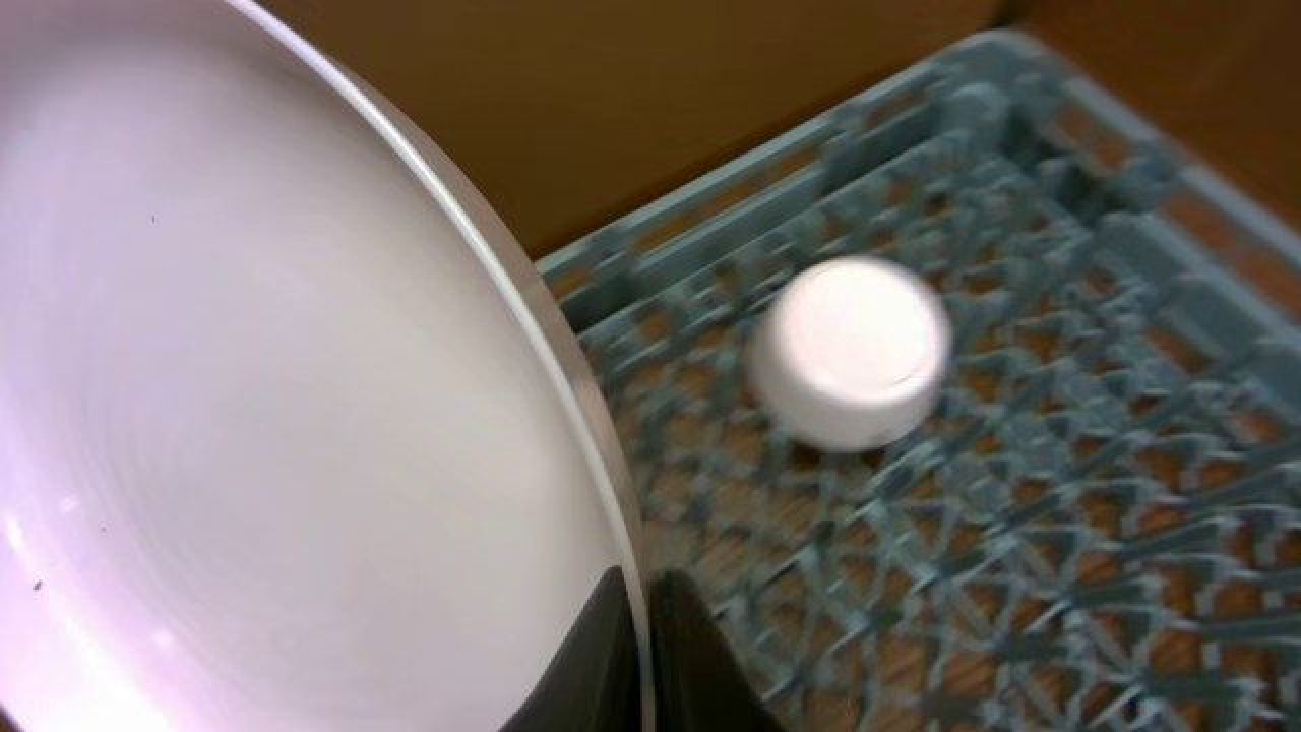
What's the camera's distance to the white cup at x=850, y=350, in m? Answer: 0.377 metres from the camera.
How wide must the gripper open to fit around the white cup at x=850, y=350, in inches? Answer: Approximately 4.7 inches.
